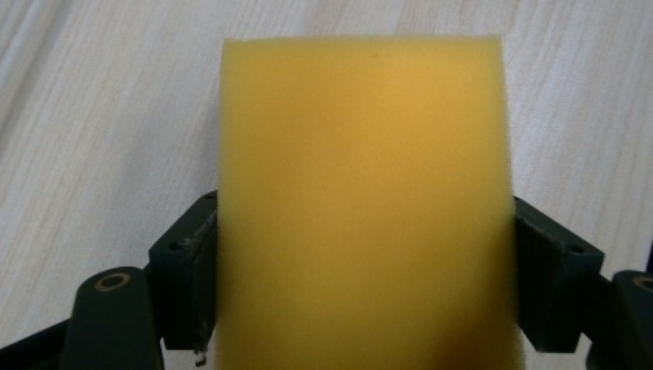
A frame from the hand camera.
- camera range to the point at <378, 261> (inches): 2.9
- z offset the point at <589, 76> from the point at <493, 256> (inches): 1.7
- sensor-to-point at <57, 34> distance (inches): 4.6
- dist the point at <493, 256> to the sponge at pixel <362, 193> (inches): 1.3
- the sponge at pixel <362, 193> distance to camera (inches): 2.9
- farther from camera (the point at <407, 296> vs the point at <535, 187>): point at <535, 187>
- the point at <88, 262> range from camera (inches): 4.3
